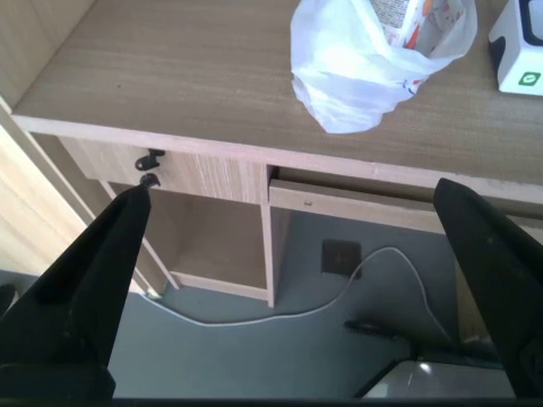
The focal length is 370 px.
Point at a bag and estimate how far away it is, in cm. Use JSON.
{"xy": [358, 75], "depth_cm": 36.1}
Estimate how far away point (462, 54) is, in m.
0.399
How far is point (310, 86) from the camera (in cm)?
37.8
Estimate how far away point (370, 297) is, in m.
1.061
